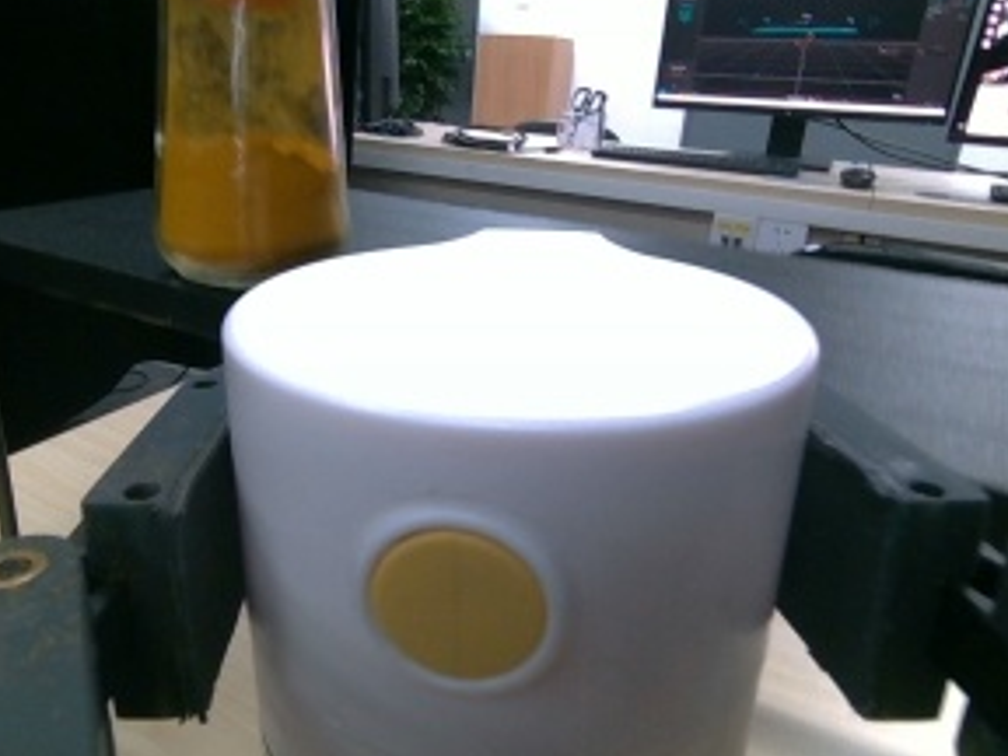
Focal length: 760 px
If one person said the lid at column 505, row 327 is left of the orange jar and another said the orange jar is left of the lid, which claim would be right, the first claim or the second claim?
the second claim
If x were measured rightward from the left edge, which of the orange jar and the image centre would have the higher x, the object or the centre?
the centre
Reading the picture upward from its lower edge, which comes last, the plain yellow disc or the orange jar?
the orange jar
